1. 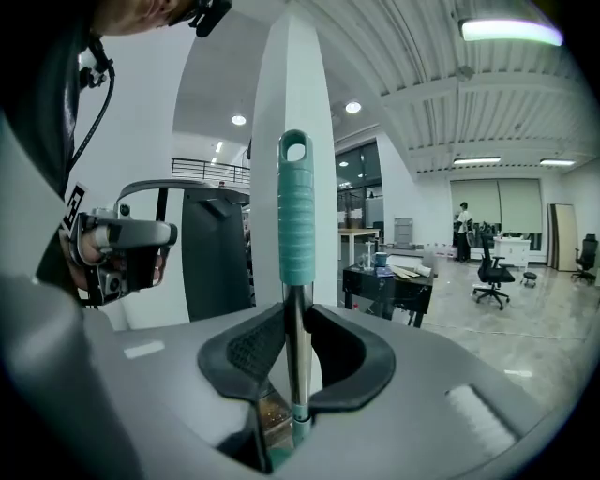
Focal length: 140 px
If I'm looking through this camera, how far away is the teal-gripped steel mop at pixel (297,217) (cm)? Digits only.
9.7
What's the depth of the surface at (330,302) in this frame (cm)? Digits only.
43.7
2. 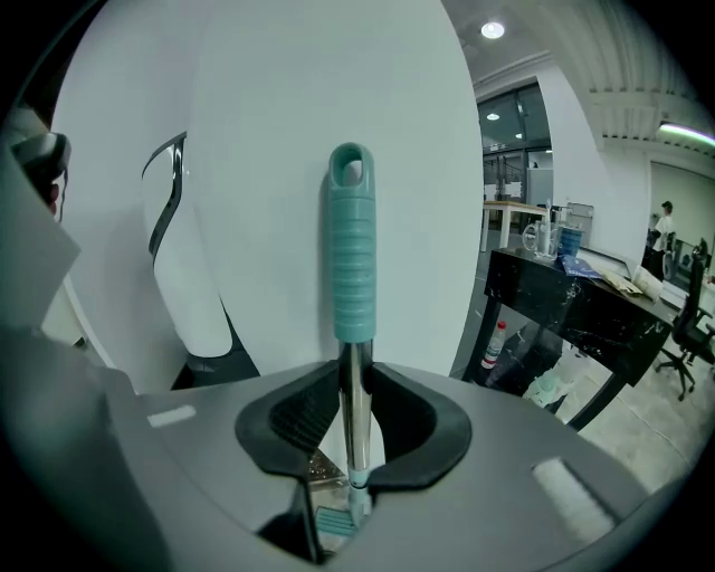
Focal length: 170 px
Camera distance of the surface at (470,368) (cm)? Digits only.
57.3
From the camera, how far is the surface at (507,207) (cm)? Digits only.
113.0
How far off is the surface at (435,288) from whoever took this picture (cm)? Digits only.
12.2
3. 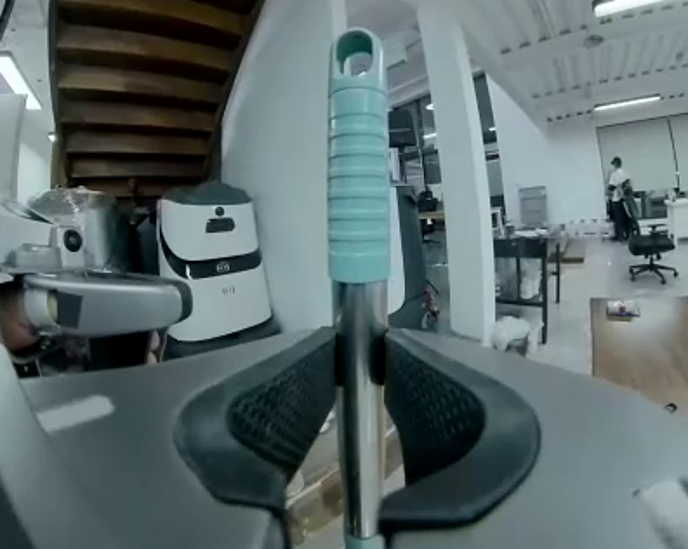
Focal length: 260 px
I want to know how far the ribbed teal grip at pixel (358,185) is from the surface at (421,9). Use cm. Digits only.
217.0
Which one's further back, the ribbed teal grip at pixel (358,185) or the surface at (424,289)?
surface at (424,289)
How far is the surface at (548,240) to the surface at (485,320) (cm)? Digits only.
78.5
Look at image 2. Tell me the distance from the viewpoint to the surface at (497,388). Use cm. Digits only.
45.9
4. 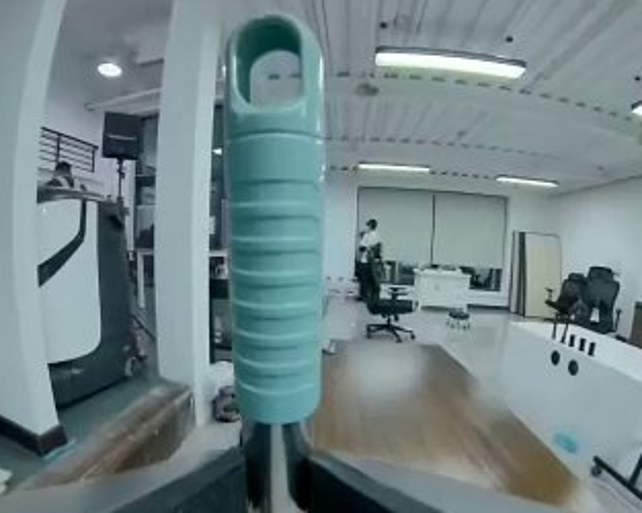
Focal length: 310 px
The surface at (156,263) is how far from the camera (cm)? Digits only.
155.9
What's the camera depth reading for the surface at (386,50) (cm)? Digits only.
209.3
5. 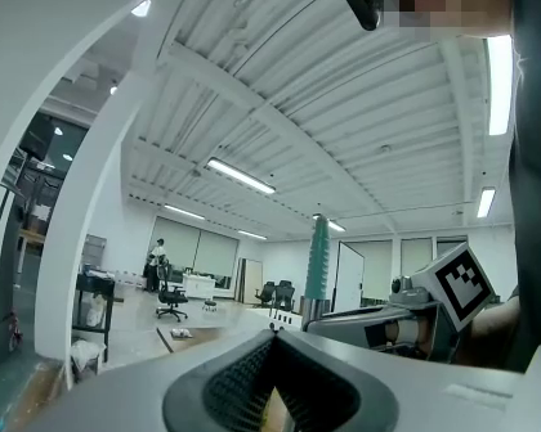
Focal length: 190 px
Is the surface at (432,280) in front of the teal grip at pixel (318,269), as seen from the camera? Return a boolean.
true
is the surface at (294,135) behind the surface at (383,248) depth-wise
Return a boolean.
false
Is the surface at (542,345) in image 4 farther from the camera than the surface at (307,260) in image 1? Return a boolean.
true
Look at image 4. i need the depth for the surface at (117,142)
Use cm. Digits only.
186.7
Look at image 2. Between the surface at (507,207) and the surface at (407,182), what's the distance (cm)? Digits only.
175.3
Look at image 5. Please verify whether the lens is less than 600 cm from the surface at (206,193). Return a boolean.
true
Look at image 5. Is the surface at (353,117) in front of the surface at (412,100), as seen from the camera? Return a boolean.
false
